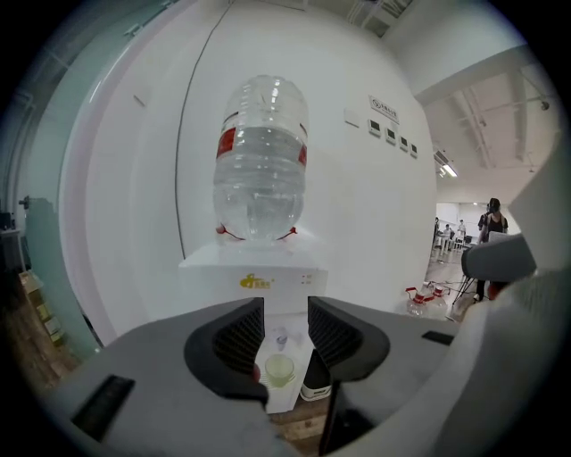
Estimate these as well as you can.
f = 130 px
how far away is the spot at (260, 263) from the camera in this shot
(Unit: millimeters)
247 mm
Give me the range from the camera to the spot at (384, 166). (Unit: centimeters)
61 cm
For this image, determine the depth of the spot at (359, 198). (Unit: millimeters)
598 mm
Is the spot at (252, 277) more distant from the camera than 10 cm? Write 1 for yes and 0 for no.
1
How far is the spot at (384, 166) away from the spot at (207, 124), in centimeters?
89 cm
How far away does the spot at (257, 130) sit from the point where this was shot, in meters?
0.25 m
